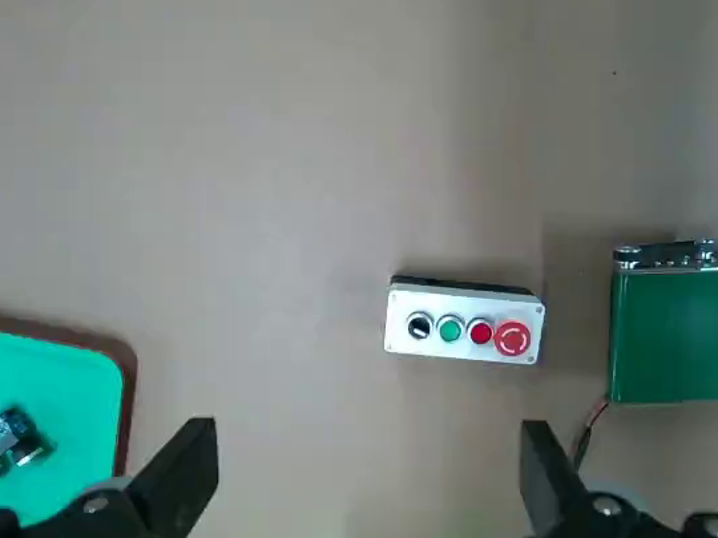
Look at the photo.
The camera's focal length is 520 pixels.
| the control box at pixel (464, 323) forward distance from tips along the approach axis (centimetres) | 39.7 |
